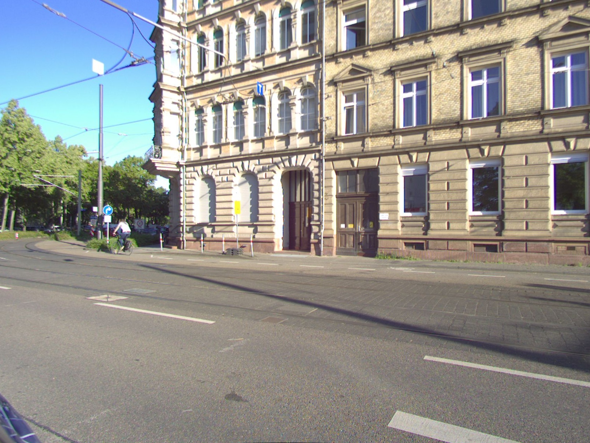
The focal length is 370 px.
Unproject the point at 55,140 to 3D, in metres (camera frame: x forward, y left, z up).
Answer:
(69.51, 45.69, 15.08)

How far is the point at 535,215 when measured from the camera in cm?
1332

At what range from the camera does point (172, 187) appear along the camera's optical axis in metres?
23.2

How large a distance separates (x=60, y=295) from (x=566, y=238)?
15252mm

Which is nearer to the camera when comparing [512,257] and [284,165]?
[512,257]

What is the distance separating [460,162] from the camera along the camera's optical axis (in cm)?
1448

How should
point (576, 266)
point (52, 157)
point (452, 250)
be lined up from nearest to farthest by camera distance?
1. point (576, 266)
2. point (452, 250)
3. point (52, 157)

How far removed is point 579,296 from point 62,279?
41.9ft

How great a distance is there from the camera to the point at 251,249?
1907cm

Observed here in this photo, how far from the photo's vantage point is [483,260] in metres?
14.0

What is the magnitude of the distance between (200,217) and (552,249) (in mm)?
16679

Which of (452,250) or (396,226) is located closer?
(452,250)

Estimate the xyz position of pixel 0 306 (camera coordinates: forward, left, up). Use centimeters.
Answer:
(674, 546, -154)

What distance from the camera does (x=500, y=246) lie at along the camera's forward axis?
546 inches

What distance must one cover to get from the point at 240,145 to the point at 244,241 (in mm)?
5077

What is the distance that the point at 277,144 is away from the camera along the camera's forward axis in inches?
737

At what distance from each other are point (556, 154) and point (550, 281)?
5.74 meters

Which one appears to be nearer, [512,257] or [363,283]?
[363,283]

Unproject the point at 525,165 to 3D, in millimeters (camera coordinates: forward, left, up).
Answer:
(13518, -8375, 1970)

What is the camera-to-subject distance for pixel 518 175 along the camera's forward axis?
535 inches

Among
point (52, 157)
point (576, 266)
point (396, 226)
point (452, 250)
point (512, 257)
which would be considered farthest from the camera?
point (52, 157)

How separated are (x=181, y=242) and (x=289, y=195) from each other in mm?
6960

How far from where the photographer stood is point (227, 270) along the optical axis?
1276 centimetres
